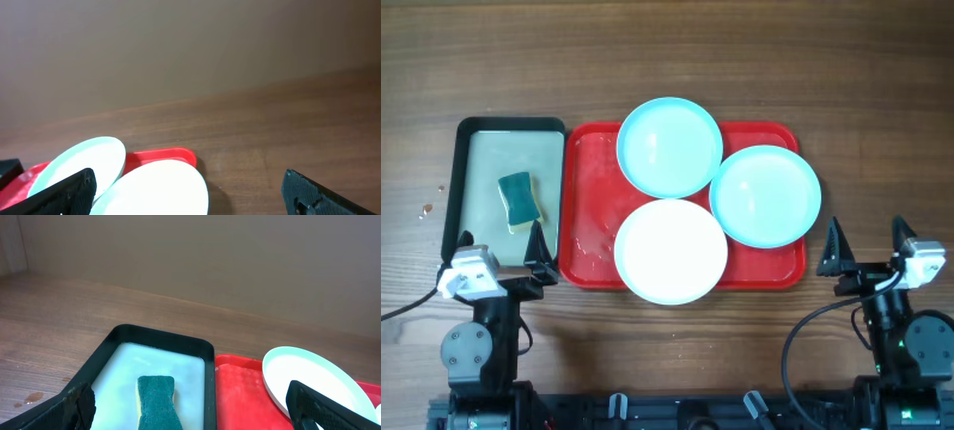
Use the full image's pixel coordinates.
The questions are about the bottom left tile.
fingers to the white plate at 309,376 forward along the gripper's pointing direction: 0.225 m
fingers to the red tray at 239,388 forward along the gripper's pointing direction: 0.181 m
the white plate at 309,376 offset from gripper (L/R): right 0.237 m
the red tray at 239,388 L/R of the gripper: right
